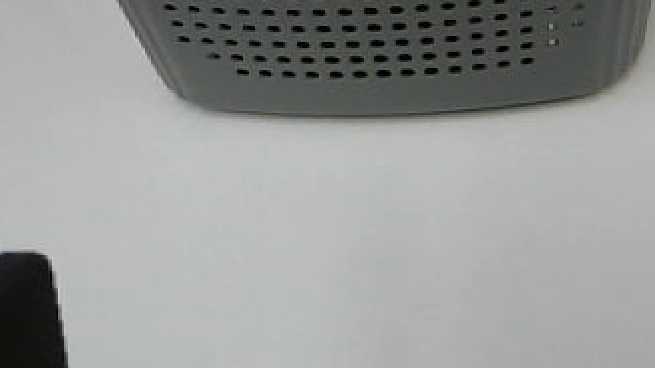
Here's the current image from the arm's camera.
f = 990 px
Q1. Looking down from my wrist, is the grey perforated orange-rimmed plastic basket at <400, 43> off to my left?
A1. Yes

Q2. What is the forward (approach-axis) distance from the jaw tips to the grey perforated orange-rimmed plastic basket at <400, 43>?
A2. 28.2 centimeters

